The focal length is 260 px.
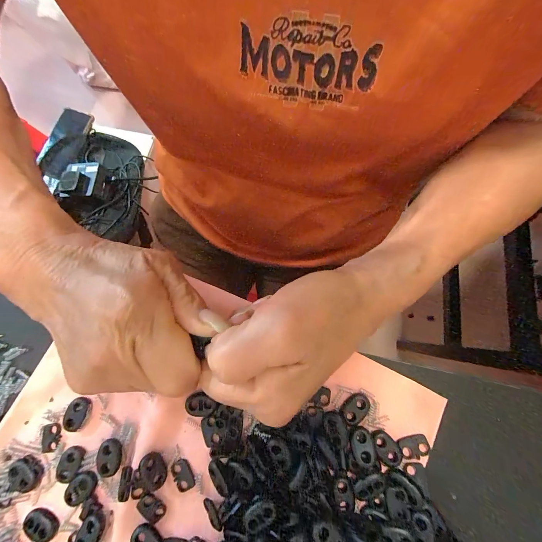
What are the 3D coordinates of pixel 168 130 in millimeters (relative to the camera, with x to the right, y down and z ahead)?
(-107, -147, 275)

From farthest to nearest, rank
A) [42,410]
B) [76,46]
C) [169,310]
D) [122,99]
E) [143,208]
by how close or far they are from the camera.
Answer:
[122,99] → [76,46] → [143,208] → [42,410] → [169,310]

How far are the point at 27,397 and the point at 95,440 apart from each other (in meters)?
0.058

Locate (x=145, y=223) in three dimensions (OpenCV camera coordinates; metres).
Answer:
(-0.256, -0.096, 0.536)

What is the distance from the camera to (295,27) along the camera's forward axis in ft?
0.512

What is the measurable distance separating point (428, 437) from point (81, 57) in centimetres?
156.1

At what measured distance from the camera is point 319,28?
0.153 meters

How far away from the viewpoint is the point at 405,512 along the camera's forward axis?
0.154 m

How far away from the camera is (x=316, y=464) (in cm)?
16.3

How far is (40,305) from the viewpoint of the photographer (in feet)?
0.479

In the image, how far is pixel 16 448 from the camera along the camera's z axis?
0.181 metres

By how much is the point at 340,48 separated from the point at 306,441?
24.0 cm

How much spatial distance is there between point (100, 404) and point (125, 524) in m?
0.074

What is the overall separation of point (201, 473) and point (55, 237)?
172mm

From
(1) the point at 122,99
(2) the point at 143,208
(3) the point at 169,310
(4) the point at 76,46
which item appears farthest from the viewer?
(1) the point at 122,99

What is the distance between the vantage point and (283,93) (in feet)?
0.583

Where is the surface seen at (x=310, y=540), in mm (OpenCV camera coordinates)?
(23, 153, 149)

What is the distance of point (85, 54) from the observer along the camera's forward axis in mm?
1052

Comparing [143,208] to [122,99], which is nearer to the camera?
[143,208]

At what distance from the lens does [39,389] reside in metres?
0.189

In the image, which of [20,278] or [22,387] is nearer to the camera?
[20,278]

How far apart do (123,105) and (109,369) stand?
144.7 centimetres
